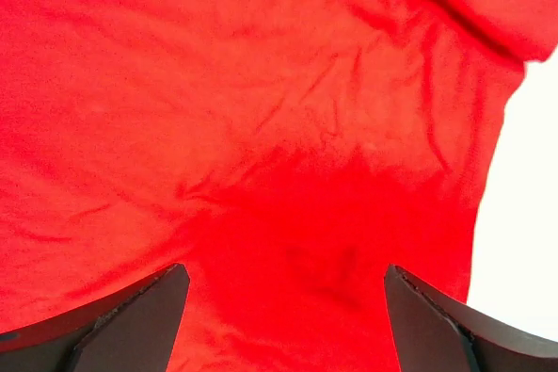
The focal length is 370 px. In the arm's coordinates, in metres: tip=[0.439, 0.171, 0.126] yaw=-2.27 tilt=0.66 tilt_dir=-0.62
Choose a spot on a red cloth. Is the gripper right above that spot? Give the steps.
Red cloth: pixel (287, 148)
Where the gripper would land: (303, 217)
Offset right in the picture: about -0.011 m
Offset up in the picture: about 0.048 m
Picture right, in the arm's axes = (cos(yaw), sin(yaw)) = (cos(-2.27), sin(-2.27)) = (-0.644, -0.765)
Picture up, in the arm's axes = (-sin(yaw), cos(yaw)) = (0.765, -0.644)
Move = offset right * picture right + offset up * picture up = -0.011 * (-0.644, -0.765) + 0.048 * (0.765, -0.644) = (0.044, -0.022) m
Target = tip + move = (0.439, 0.171) + (0.044, -0.022) = (0.483, 0.149) m
Length of the move = sqrt(0.044^2 + (-0.022)^2) = 0.049 m
Lined up (within 0.02 m)? 0.049 >= 0.02, so no
